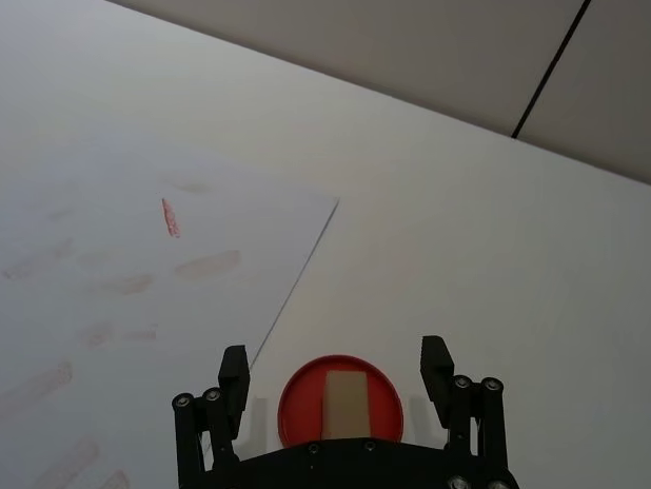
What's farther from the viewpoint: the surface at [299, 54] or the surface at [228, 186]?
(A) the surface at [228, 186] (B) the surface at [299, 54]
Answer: B
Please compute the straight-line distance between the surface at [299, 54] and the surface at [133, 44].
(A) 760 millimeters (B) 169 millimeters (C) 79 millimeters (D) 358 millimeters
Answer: B
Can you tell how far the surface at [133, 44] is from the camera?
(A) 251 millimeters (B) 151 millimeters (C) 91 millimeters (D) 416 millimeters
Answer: D
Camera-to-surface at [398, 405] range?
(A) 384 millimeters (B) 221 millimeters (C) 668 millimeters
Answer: B
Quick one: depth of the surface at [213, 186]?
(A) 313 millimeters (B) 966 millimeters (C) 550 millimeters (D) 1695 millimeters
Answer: A
